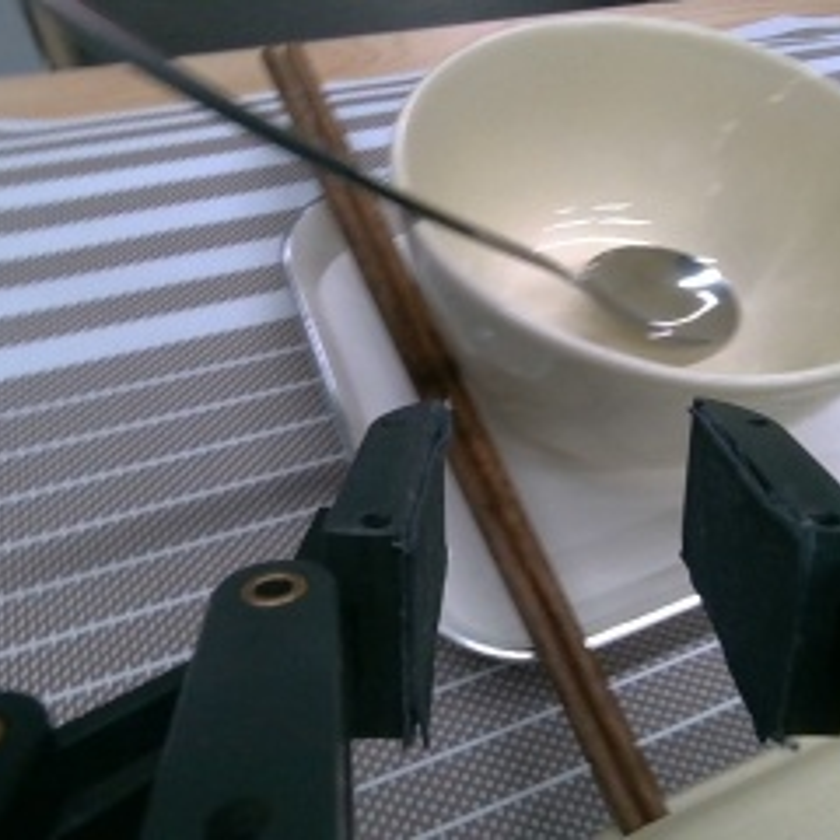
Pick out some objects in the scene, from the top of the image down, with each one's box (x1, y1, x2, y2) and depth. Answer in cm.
1. metal spoon: [46, 0, 738, 346], 21.2 cm
2. brown wooden chopstick: [262, 46, 665, 833], 13.4 cm

